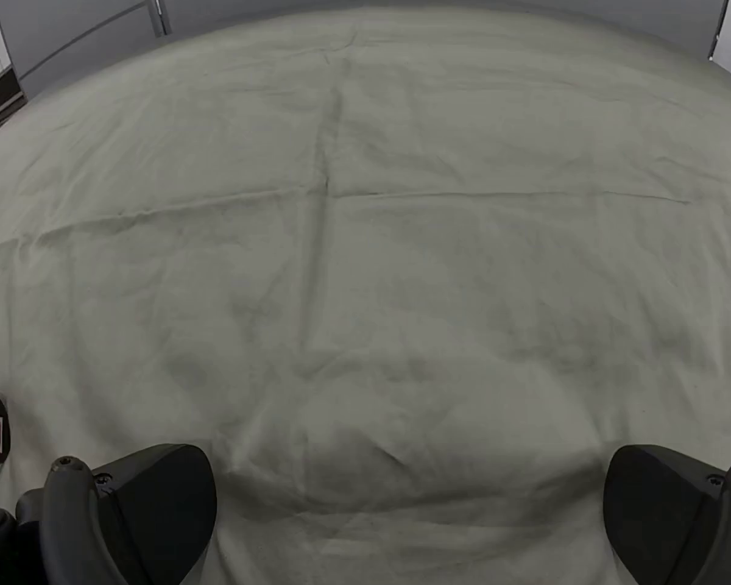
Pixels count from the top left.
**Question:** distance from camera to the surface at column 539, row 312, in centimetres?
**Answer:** ~9.8cm

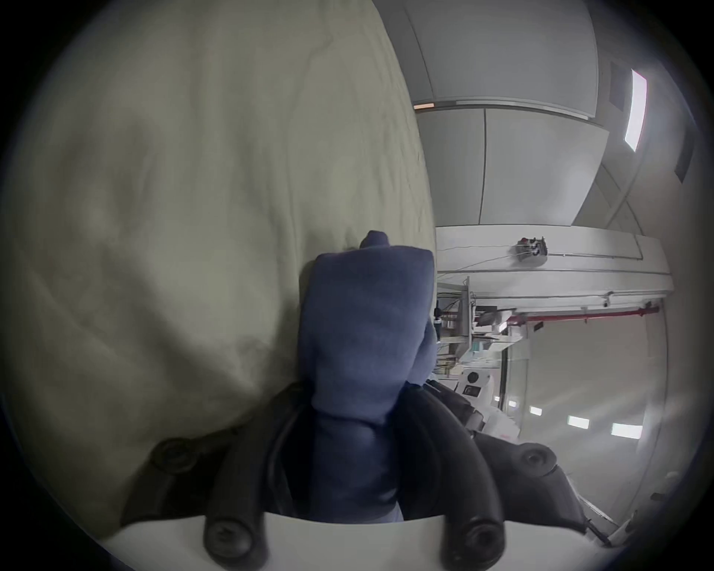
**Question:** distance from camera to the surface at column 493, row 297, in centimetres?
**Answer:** ~244.4cm

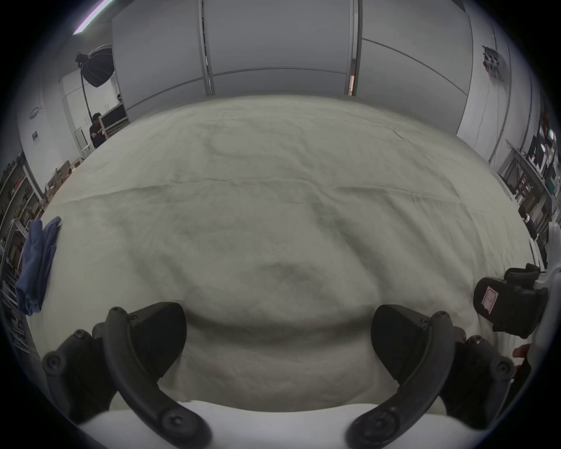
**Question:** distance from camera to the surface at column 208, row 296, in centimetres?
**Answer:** ~8.1cm

